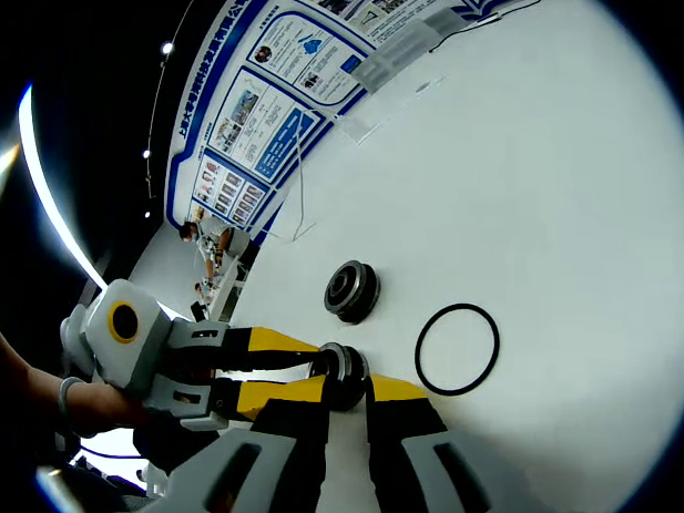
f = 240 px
Can you tell how far point [457, 215] is from the camera in centimeters?
=> In this image, the depth of point [457, 215] is roughly 13.4 cm.
nearer the camera? point [259, 276] or point [514, 144]
=> For point [259, 276] versus point [514, 144], closer to the camera is point [514, 144].
How far from the camera would you say point [251, 102] is in centimeters?
=> The distance from the camera to point [251, 102] is 189.2 cm.
Now find how far point [462, 387] is from point [457, 215]. (Unit: centimeters)
=> The segment joining point [457, 215] and point [462, 387] has a length of 10.1 cm.
Which of point [462, 387] and point [402, 260] is at the greater distance from the camera?
=> Given point [462, 387] and point [402, 260], the farther one from the lens is point [402, 260].
What is the distance between the camera and point [493, 310] in centimeters?
=> Point [493, 310] is at a depth of 8.5 cm.
